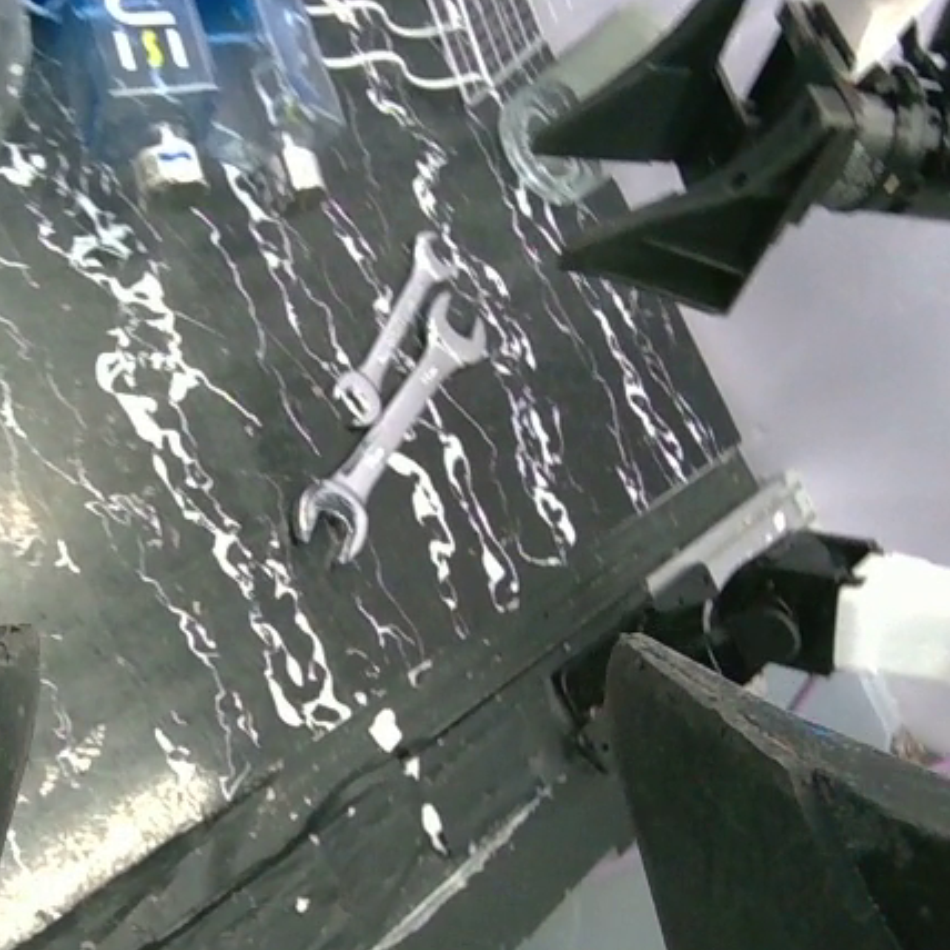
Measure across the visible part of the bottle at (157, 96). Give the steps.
Actual size ≈ 6.9 cm
Opposite edges: (69, 96), (214, 96)
Apparent size = 214 − 69 = 145 px
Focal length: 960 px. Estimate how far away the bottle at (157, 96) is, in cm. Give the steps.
Distance = focal length × actual size / apparent size = 960 × 6.9 / 145 = 45.7 cm
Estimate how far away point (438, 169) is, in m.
0.666
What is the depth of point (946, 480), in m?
0.750
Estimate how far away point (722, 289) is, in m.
0.429
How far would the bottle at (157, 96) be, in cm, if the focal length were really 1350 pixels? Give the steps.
Distance = focal length × actual size / apparent size = 1350 × 6.9 / 145 = 64.2 cm
